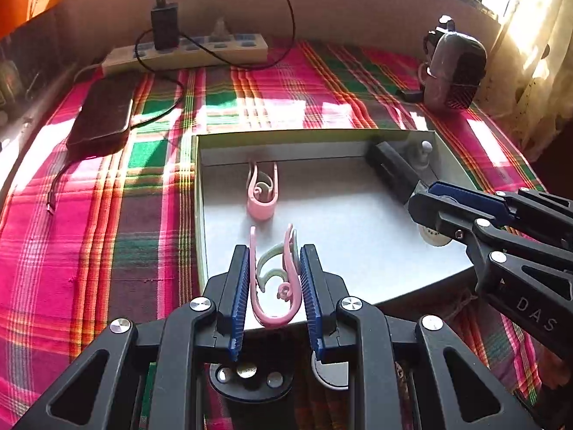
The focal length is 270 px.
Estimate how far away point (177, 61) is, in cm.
33.8
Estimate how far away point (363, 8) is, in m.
0.427
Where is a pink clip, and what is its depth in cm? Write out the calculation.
Pixel: (263, 188)
Edge pixels: (247, 191), (278, 191)
Size in the image = 278 - 247 = 31 px
Physical size ~ 2.2 cm
Depth = focal length * physical size / size in the image = 270 * 2.2 / 31 = 19.2 cm
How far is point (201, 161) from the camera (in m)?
0.219
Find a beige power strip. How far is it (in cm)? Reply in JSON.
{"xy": [241, 48], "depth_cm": 35.1}
